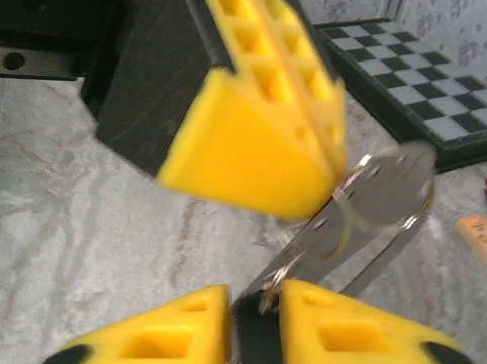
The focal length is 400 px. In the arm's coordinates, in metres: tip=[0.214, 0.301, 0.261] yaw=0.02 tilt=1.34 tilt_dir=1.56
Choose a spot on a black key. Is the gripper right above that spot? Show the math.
Black key: at (258, 329)
Going straight down, the gripper lands at: (253, 319)
Gap right in the image ≈ 0.001 m
Gap up in the image ≈ -0.001 m
Image right, in the arm's axes = (cos(yaw), sin(yaw)) = (cos(0.02), sin(0.02)) = (1.000, 0.020)
Image up, in the arm's axes = (-sin(yaw), cos(yaw)) = (-0.020, 1.000)
Move = gap right × image right + gap up × image up = 0.001 × (1.000, 0.020) + (-0.001) × (-0.020, 1.000) = (0.001, -0.001) m
New position = tip + move = (0.214, 0.301) + (0.001, -0.001) = (0.215, 0.300) m
Distance to move = √(0.001² + (-0.001)²) = 0.001 m
Lined up (within 0.02 m)? 0.001 < 0.02, so yes
